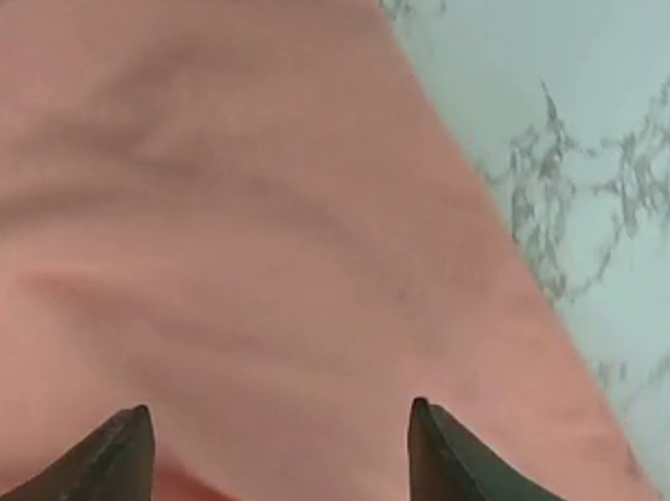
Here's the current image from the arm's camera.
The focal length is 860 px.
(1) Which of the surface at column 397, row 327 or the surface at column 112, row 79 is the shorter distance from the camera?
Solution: the surface at column 112, row 79
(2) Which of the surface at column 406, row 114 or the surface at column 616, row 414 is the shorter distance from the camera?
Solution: the surface at column 406, row 114
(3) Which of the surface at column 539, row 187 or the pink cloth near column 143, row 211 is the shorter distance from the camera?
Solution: the pink cloth near column 143, row 211
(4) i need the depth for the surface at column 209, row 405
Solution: roughly 249 mm
